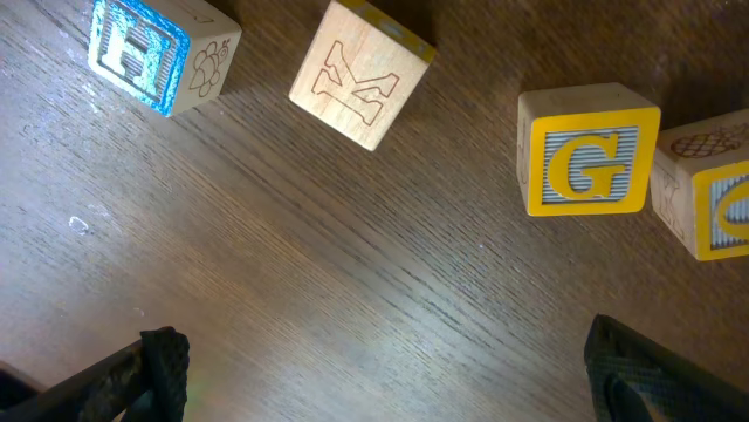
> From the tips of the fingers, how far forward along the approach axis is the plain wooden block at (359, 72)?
4.1 cm
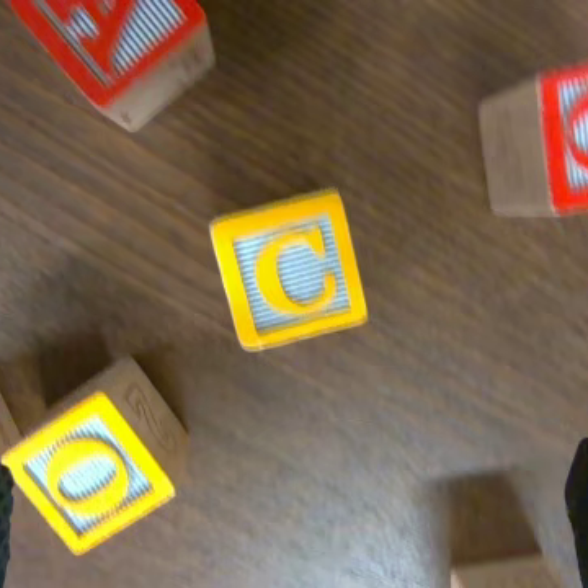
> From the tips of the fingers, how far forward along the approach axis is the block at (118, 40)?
5.0 cm
